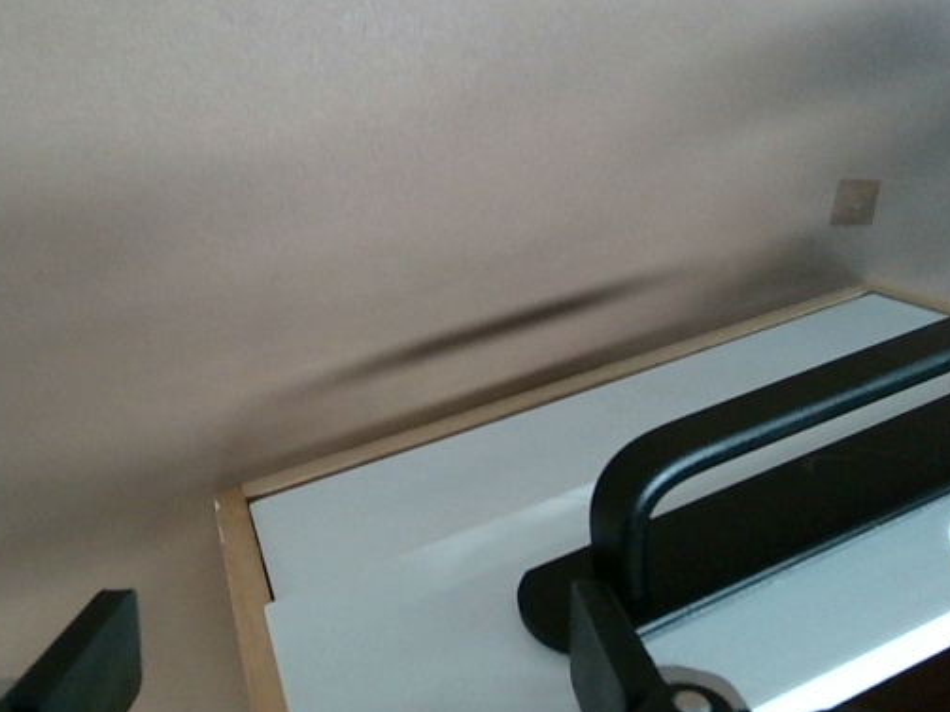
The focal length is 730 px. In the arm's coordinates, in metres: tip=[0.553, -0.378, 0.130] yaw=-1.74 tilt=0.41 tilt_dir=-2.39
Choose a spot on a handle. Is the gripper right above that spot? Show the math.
Handle: pixel (697, 442)
Going straight down, the gripper lands at: (260, 378)
Offset right in the picture ≈ 0.080 m
Offset up in the picture ≈ 0.029 m (as if seen from straight overhead; perspective puts the point's pixel below the landing spot)
Picture right, in the arm's axes = (cos(yaw), sin(yaw)) = (cos(-1.74), sin(-1.74)) = (-0.168, -0.986)
Picture up, in the arm's axes = (-sin(yaw), cos(yaw)) = (0.986, -0.168)
Move = offset right × picture right + offset up × picture up = 0.080 × (-0.168, -0.986) + 0.029 × (0.986, -0.168) = (0.015, -0.084) m
Goal = tip + move = (0.553, -0.378) + (0.015, -0.084) = (0.568, -0.462) m
Length of the move = √(0.015² + (-0.084)²) = 0.085 m
Lined up (within 0.02 m)? 0.085 ≥ 0.02, so no
